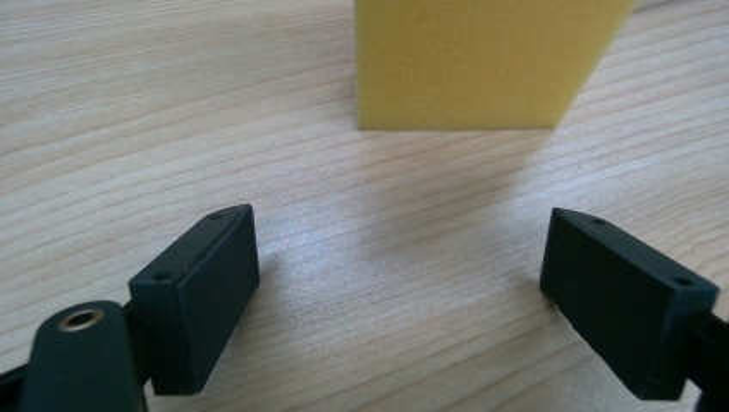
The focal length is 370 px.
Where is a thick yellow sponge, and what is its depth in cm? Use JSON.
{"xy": [471, 64], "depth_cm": 10.6}
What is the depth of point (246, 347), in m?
0.095
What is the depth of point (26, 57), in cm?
14.3
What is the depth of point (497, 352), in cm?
9.5
